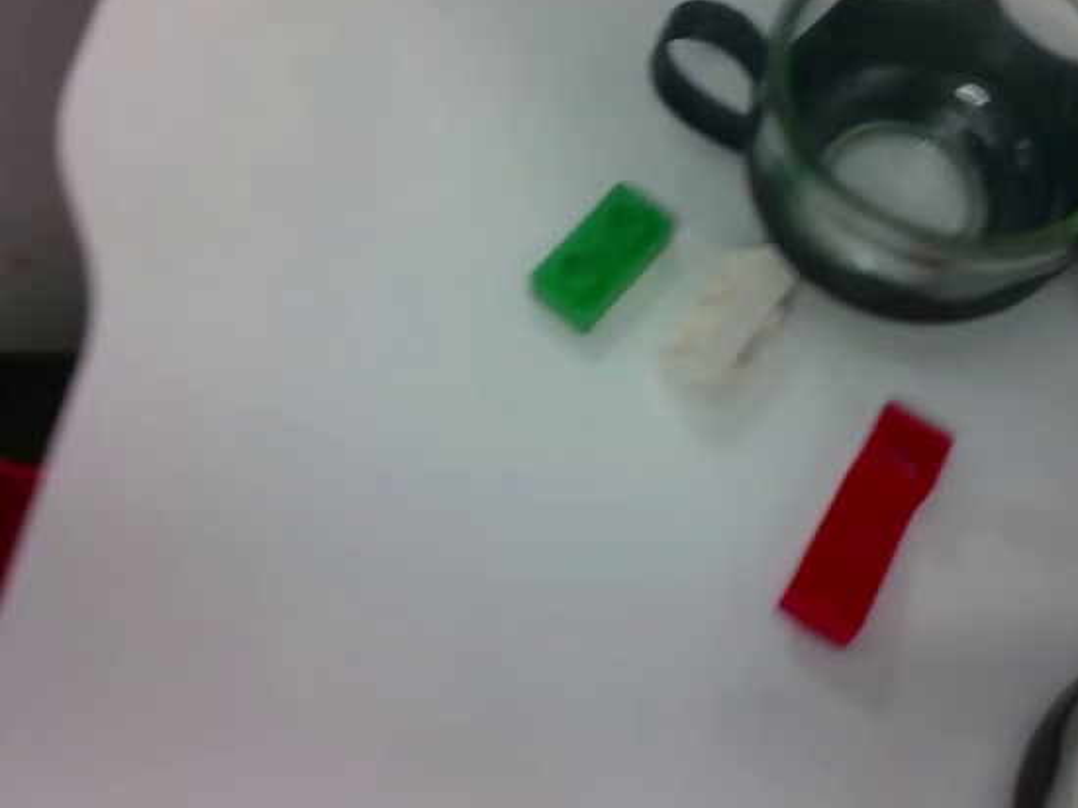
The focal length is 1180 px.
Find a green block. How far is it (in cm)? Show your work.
Location: (620, 238)
Edges: (553, 309), (652, 202)
Size in pixels = sqrt((652 - 553)^2 + (309 - 202)^2) = 146 px
True size ≈ 3.3 cm
Depth = focal length * true size / size in pixels = 1180 * 3.3 / 146 = 26.7 cm
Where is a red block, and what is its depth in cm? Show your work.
Location: (833, 591)
Edges: (812, 630), (921, 419)
Size in pixels = sqrt((921 - 812)^2 + (630 - 419)^2) = 237 px
True size ≈ 5.0 cm
Depth = focal length * true size / size in pixels = 1180 * 5.0 / 237 = 24.9 cm
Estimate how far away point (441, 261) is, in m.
0.265
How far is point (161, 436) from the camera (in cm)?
24.8
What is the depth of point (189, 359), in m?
0.254
